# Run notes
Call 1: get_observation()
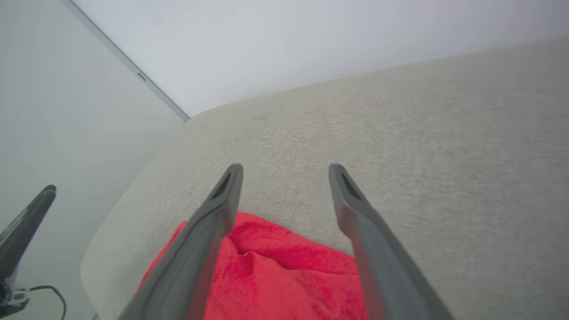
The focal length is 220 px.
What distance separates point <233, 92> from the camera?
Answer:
The camera is separated from point <233, 92> by 79.1 centimetres.
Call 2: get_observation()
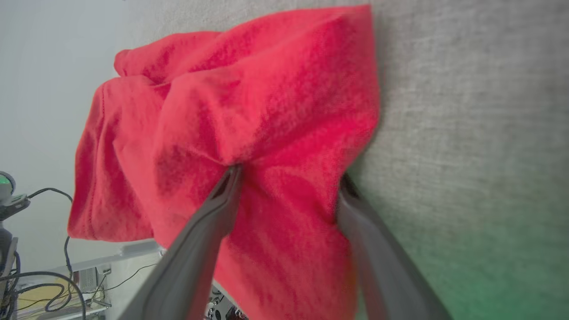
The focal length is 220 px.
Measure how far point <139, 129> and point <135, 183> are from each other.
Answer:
The distance of point <139, 129> from point <135, 183> is about 3.8 centimetres.
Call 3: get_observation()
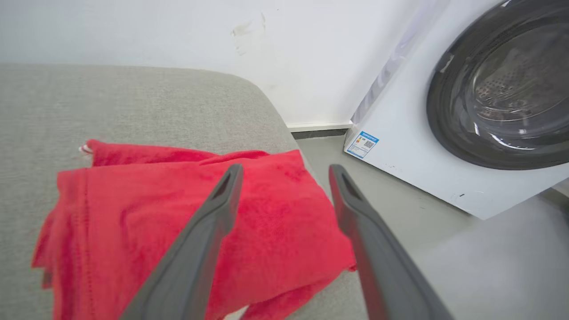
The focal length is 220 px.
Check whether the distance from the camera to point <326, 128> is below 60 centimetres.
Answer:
no
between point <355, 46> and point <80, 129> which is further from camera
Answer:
Out of point <355, 46> and point <80, 129>, the one further from the camera is point <355, 46>.
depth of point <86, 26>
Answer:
From the lens, point <86, 26> is about 36.8 centimetres away.
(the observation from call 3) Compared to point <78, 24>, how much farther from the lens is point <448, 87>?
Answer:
The front-to-back separation from point <78, 24> back to point <448, 87> is 22.4 centimetres.
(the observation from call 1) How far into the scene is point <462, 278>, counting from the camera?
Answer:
Measured from the camera, point <462, 278> is 13.6 centimetres away.
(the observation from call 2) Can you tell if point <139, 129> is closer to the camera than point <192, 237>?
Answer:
no
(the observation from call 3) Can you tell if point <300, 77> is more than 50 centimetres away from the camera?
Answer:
yes
